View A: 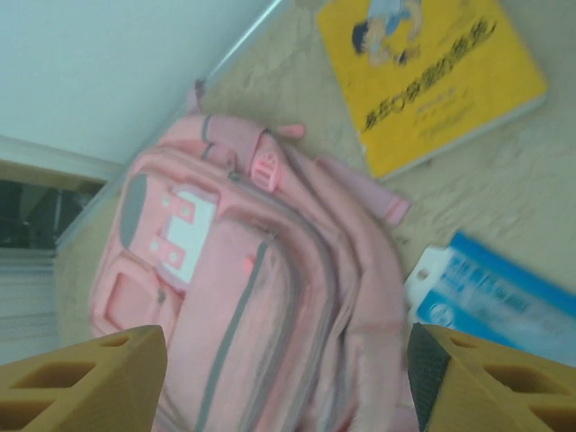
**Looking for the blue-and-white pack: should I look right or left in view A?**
Right.

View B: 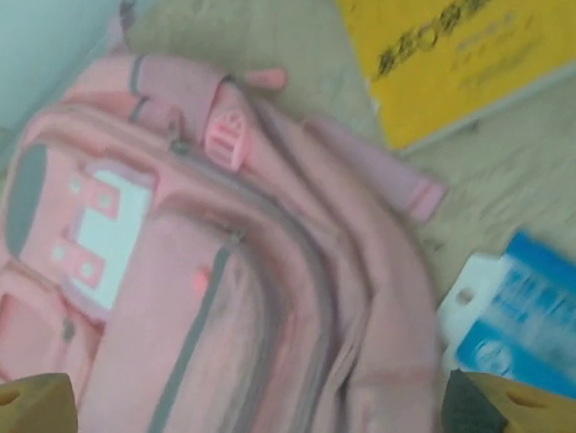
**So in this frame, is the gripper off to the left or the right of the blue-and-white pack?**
Left.

